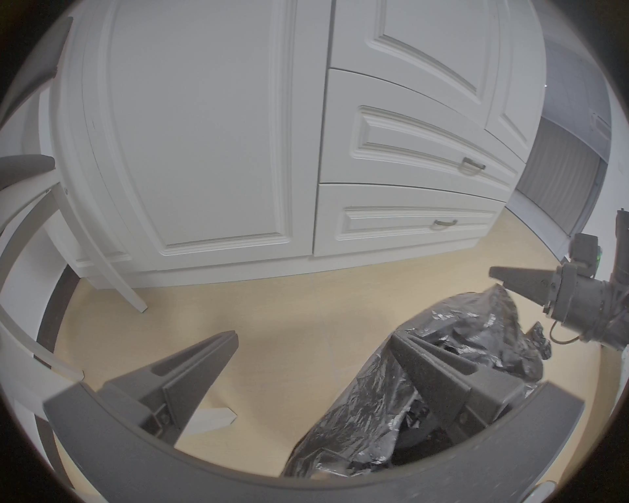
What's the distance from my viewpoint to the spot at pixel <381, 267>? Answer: About 0.506 m from the camera.
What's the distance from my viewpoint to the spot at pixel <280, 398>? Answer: About 0.256 m from the camera.
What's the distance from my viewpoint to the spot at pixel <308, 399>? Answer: About 0.258 m from the camera.
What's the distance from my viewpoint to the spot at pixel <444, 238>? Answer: About 0.484 m from the camera.
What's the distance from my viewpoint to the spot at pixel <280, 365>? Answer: About 0.302 m from the camera.
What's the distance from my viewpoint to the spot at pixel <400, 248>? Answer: About 0.483 m from the camera.
